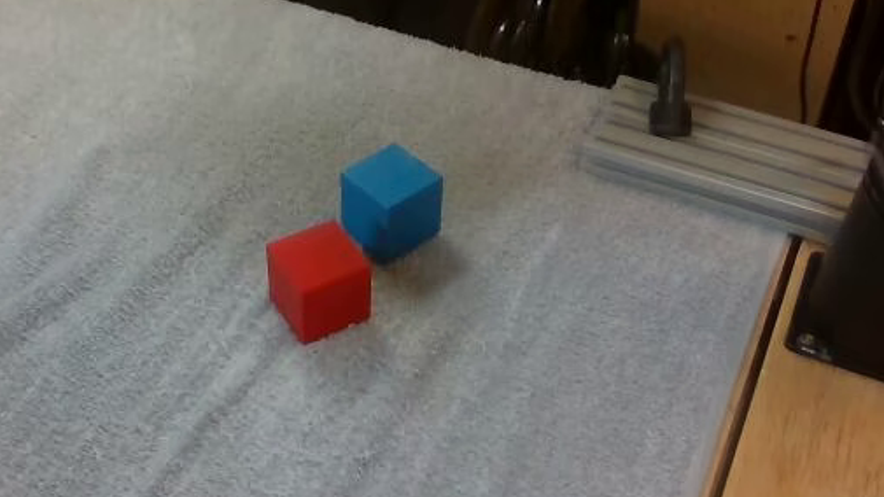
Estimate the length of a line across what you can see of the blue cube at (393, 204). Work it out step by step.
Actual size ≈ 5.4 cm
Edges: (369, 158), (416, 248)
Size in the image = sqrt((416 - 369)^2 + (248 - 158)^2) = 102 px
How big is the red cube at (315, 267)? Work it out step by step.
Actual size ≈ 5.1 cm
Edges: (302, 232), (338, 329)
Size in the image = sqrt((338 - 302)^2 + (329 - 232)^2) = 103 px
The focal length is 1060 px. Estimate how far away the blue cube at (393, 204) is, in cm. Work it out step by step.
Depth = focal length * actual size / size in the image = 1060 * 5.4 / 102 = 56.1 cm
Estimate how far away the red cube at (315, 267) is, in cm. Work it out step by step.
Depth = focal length * actual size / size in the image = 1060 * 5.1 / 103 = 52.5 cm
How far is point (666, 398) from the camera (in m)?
0.499
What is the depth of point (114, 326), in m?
0.527
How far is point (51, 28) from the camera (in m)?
0.708
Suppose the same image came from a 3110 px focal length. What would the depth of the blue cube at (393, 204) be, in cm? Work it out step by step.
Depth = focal length * actual size / size in the image = 3110 * 5.4 / 102 = 164.6 cm
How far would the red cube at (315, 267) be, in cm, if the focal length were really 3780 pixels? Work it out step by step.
Depth = focal length * actual size / size in the image = 3780 * 5.1 / 103 = 187.2 cm
